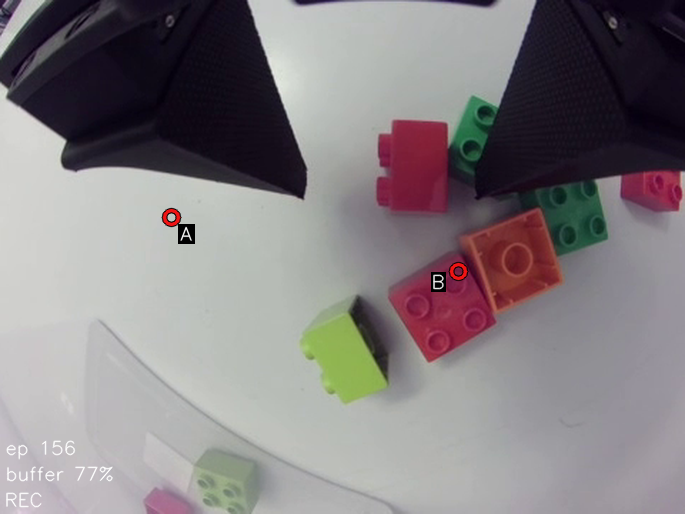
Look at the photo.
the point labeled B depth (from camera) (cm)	11.0
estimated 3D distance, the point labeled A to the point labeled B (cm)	13.8
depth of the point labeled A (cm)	15.1
